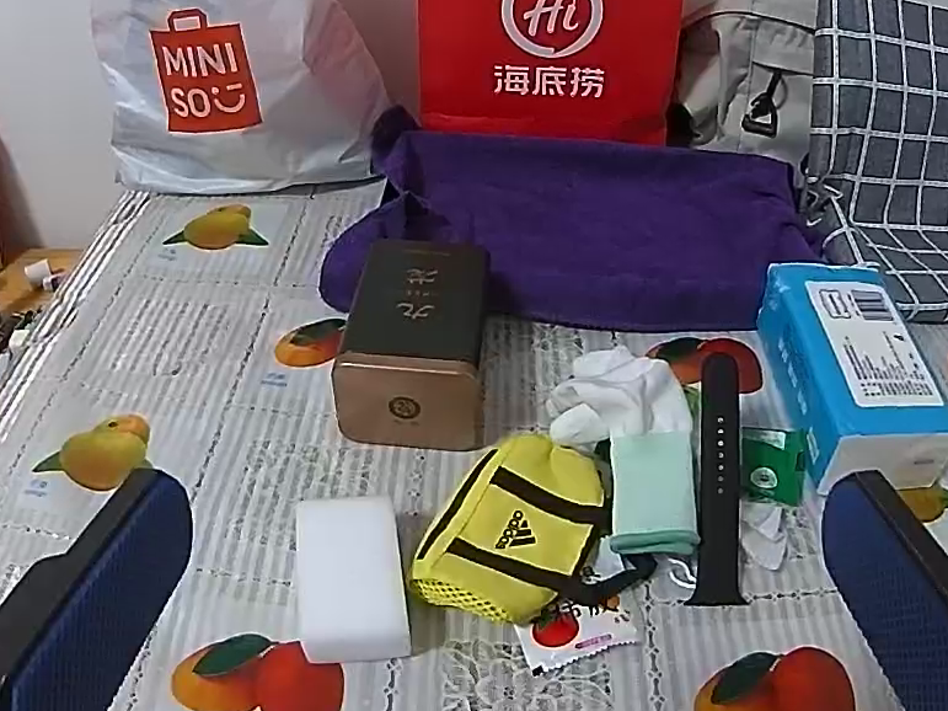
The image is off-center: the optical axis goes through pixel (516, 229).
**Determine the 3D coordinates of the yellow pouch in the camera frame, defined as x forward, y left, z up, and express them in inches.**
(13.8, 0.1, -5.6)

